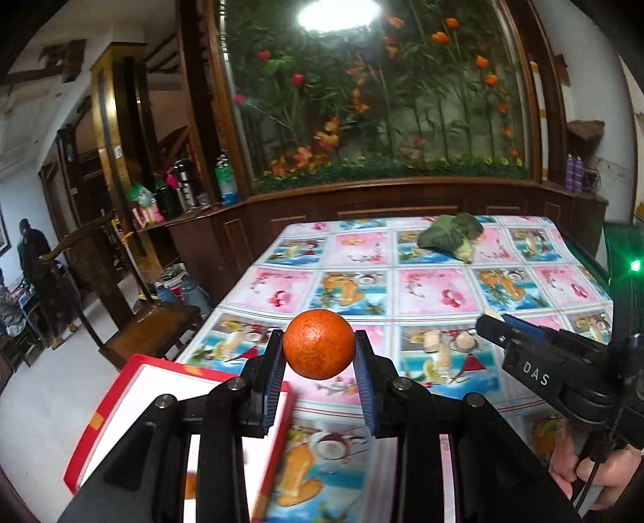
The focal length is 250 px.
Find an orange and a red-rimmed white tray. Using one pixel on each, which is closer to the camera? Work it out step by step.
Orange: at (318, 338), depth ≈ 10.1 cm
Red-rimmed white tray: at (146, 378), depth ≈ 28.2 cm
Comparison: 10.1 < 28.2
Closer: orange
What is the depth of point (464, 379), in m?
0.230
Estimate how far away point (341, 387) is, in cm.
26.4
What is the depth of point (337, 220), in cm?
137.5
